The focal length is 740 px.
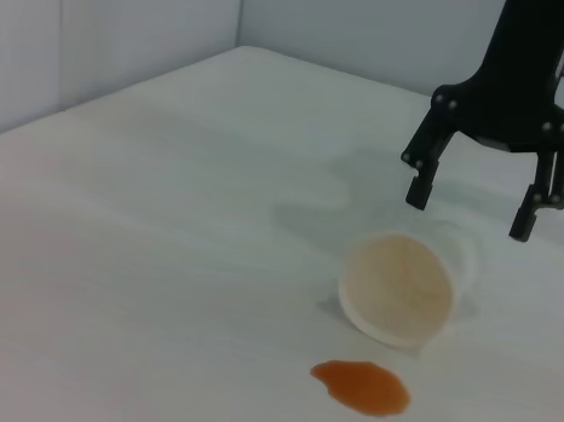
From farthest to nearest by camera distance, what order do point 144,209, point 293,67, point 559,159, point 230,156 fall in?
1. point 293,67
2. point 230,156
3. point 144,209
4. point 559,159

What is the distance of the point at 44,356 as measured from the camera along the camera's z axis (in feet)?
1.223

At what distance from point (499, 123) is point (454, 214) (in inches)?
7.01

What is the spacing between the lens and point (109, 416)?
0.343 meters

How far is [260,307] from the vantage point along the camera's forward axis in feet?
1.463

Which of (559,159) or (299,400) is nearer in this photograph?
(299,400)

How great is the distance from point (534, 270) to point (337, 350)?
0.695 ft

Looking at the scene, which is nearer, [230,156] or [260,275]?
[260,275]

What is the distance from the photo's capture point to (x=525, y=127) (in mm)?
448

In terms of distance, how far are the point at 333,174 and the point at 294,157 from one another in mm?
43

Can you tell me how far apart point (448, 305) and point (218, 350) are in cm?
14.3

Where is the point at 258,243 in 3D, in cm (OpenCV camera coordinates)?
(-1.7, 2.3, 51.6)

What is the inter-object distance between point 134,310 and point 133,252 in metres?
0.065

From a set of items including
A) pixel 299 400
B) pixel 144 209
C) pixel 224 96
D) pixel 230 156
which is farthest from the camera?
pixel 224 96

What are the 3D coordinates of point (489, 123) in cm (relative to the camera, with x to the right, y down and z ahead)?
(12.8, -5.4, 45.5)

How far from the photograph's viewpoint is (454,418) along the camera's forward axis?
38.4 centimetres

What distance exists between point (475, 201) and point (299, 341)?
295 millimetres

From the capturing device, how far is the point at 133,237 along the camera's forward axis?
493mm

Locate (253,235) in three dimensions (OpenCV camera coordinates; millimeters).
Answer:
(-20, 17, 526)

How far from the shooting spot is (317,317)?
0.447 metres

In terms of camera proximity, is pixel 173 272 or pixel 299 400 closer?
pixel 299 400

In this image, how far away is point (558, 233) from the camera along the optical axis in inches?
24.55

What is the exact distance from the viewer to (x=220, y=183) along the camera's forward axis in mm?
592
